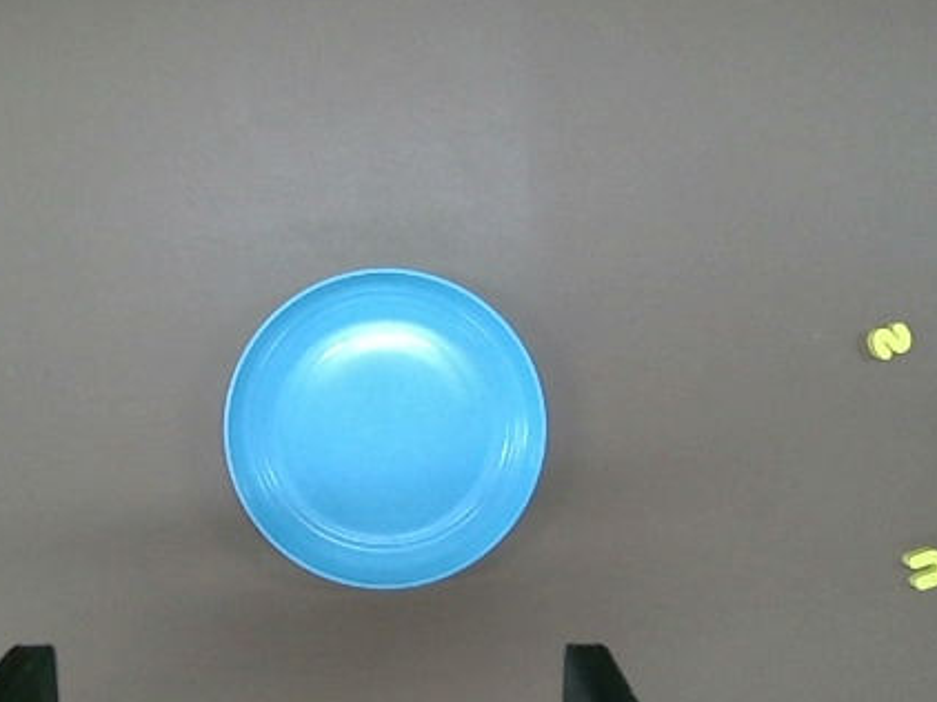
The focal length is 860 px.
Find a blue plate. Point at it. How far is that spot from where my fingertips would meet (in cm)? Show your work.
Where the fingertips would meet: pixel (312, 663), depth ≈ 16.4 cm
Blue plate: pixel (387, 416), depth ≈ 54.3 cm
Forward = object depth − fingertip depth = 54.3 − 16.4 = 37.9 cm
Right of the fingertips ≈ 2.3 cm
Down from the fingertips ≈ -1.3 cm
Distance = √(forward² + right² + down²) = √(37.9² + 2.3² + (-1.3)²) = 38.0 cm
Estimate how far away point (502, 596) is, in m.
0.555
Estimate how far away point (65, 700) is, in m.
0.553
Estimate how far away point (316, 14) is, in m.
0.547
